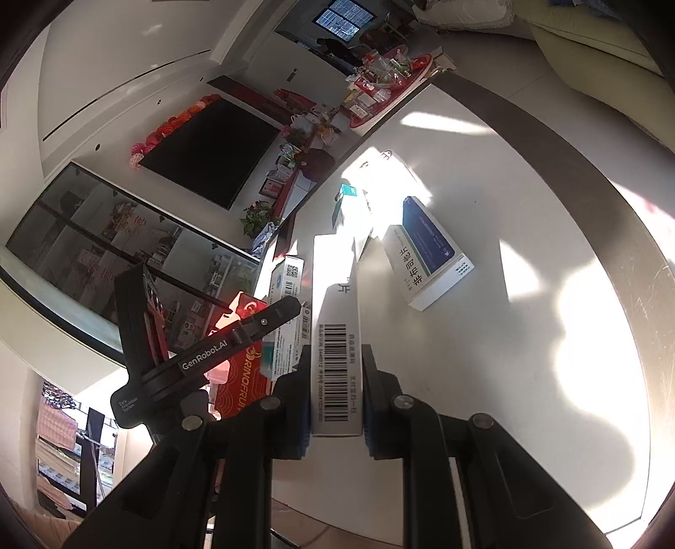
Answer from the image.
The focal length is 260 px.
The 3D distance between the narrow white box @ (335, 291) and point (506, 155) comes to 8.9 inches.
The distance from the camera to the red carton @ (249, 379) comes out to 13.6 inches.
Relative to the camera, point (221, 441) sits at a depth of 2.6 inches.
